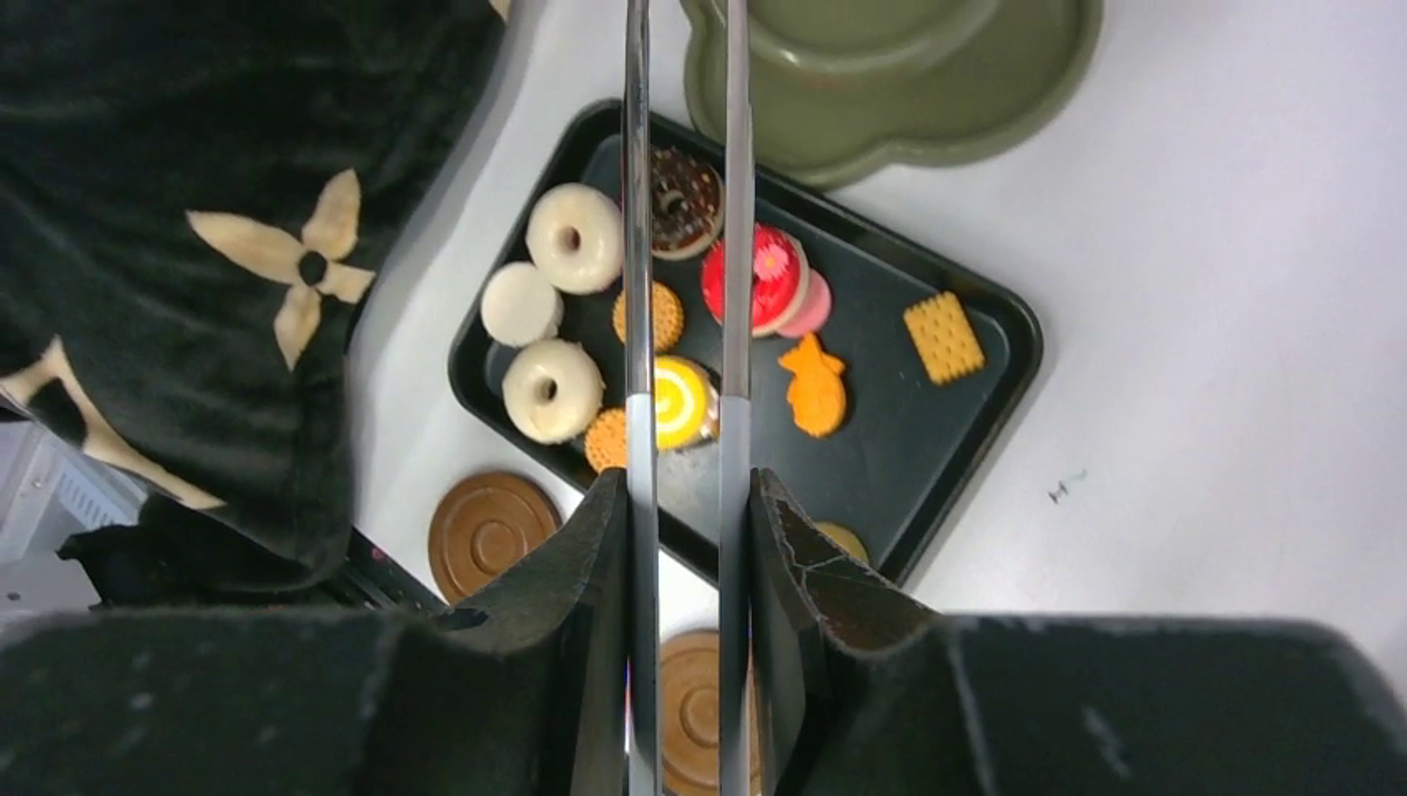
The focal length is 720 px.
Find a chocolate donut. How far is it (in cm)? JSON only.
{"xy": [686, 186], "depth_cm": 45.5}
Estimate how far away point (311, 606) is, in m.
0.565
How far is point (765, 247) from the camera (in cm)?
42.7
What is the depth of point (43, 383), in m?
0.427
